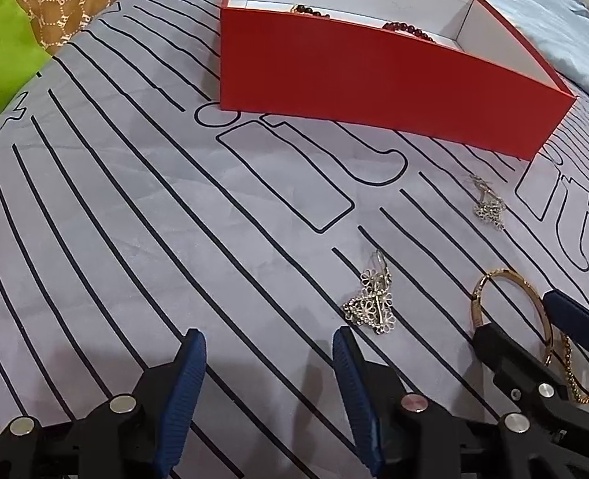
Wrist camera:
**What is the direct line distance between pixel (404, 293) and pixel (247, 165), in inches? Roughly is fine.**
4in

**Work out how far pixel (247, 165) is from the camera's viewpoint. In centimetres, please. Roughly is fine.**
17cm

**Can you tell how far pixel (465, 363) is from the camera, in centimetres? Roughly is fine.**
14cm

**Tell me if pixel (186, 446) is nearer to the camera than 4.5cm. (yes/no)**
no

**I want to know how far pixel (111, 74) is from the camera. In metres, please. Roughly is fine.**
0.20m

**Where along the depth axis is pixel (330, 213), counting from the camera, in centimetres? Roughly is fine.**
17cm

